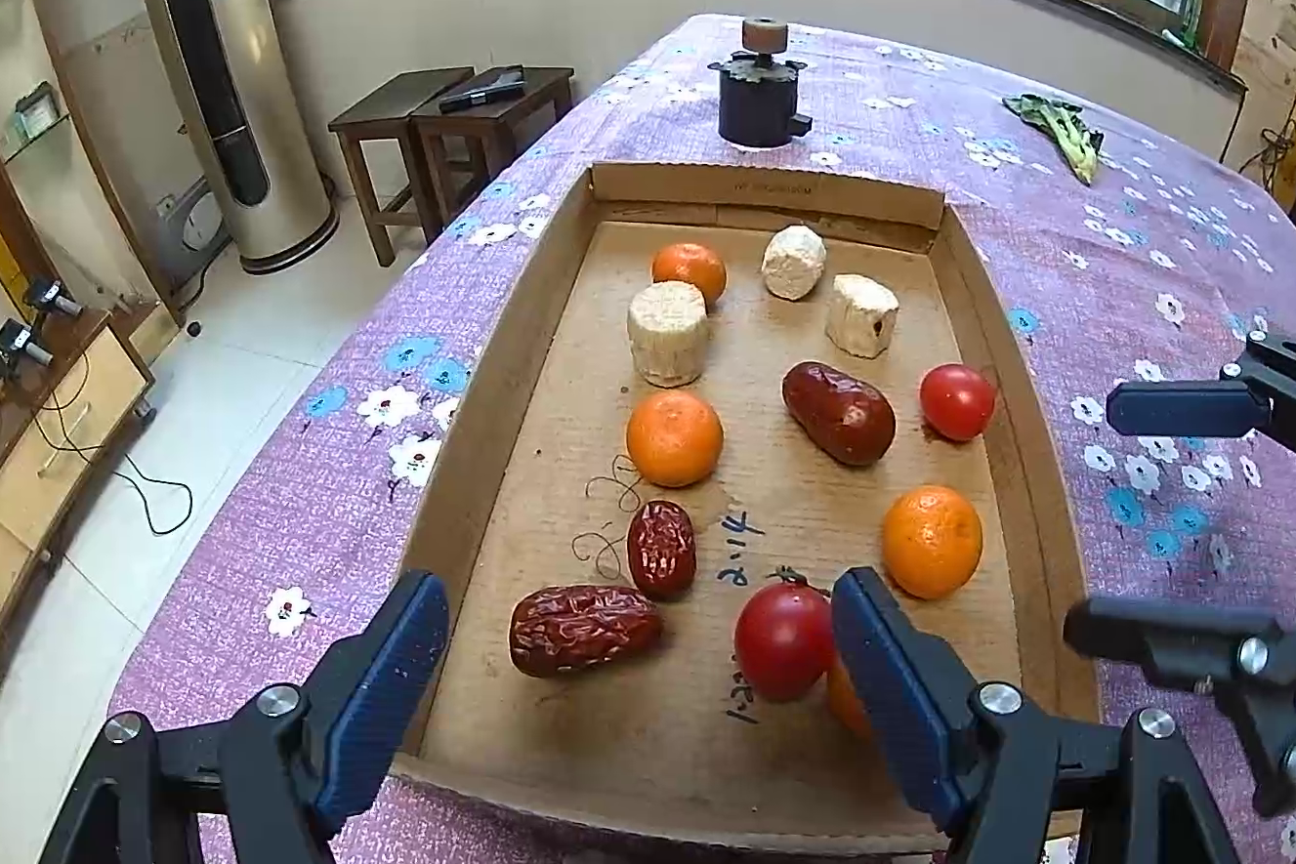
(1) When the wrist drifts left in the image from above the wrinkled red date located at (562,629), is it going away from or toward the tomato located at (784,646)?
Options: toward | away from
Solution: away from
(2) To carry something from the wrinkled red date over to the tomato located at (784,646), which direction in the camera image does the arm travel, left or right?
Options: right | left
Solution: right
